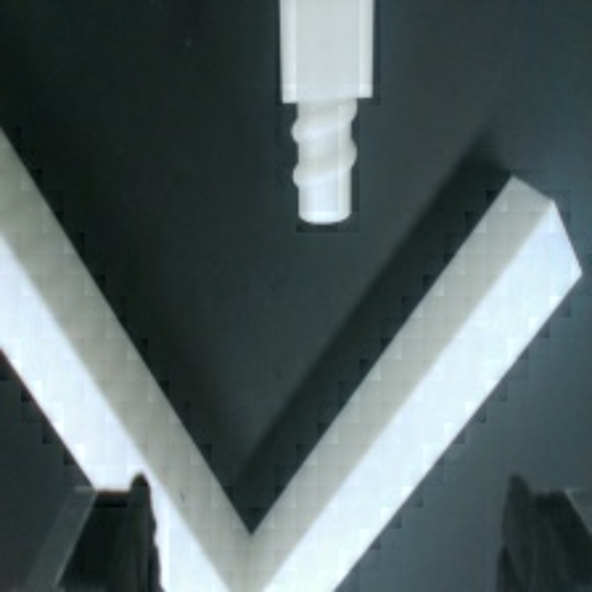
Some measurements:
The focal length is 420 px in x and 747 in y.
**Give the depth of the leg @ column 323, row 107 relative to the camera.**
5.6 inches

**How far does point column 558, row 408 lie from the point of view of this shot?**
7.7 inches

**How far from the camera would you say point column 38, row 196 is?**
6.5 inches

